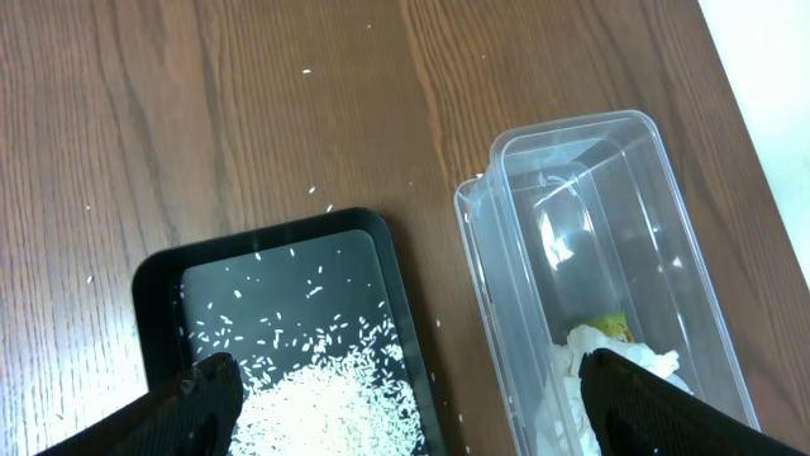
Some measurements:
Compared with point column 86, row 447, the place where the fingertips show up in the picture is higher.
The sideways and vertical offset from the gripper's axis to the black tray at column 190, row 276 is 7 in left and 4 in down.
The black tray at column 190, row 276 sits 11 in from the gripper's fingertips.
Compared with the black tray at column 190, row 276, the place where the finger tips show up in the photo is lower.
